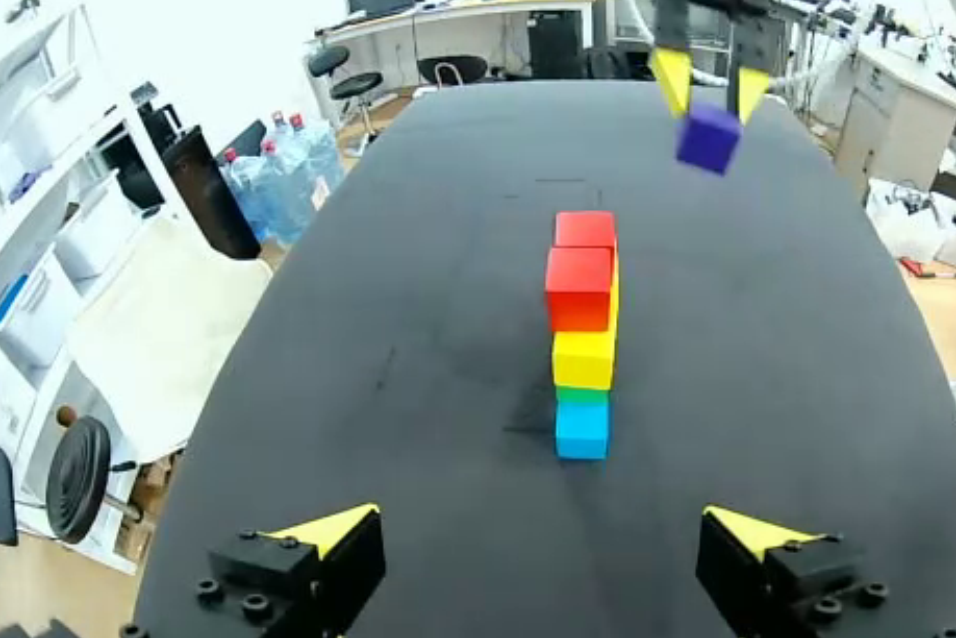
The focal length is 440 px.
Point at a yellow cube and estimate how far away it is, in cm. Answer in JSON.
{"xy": [582, 353], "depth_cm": 21.3}
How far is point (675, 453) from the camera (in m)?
0.269
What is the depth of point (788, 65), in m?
1.927
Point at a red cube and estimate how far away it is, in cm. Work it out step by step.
Position in the image: (575, 270)
Edge pixels: (580, 249), (580, 330)
Span in the image = 330 - 249 = 81 px
Real span ≈ 4.0 cm
Distance = focal length · real span / span in the image = 440 · 4.0 / 81 = 21.7 cm
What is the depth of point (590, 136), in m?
0.531
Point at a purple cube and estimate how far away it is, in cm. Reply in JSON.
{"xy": [711, 130], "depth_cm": 19.6}
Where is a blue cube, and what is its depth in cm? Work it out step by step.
Position in the image: (582, 422)
Edge pixels: (557, 429), (609, 429)
Span in the image = 609 - 557 = 52 px
Real span ≈ 3.0 cm
Distance = focal length · real span / span in the image = 440 · 3.0 / 52 = 25.4 cm
